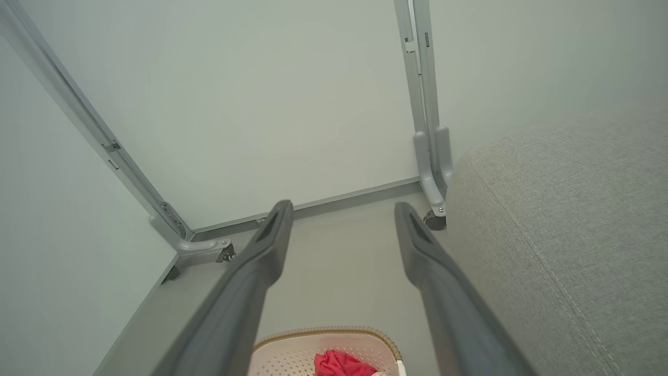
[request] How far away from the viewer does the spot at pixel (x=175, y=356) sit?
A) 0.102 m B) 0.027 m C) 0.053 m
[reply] C) 0.053 m
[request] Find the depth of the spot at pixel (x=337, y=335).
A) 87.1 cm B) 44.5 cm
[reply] B) 44.5 cm
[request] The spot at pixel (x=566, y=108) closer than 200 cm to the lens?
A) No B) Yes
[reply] B) Yes
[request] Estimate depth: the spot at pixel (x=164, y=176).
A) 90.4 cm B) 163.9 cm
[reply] A) 90.4 cm
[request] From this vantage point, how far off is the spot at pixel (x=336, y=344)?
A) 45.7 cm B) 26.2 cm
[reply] A) 45.7 cm
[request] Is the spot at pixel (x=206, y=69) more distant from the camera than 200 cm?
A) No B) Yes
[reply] A) No
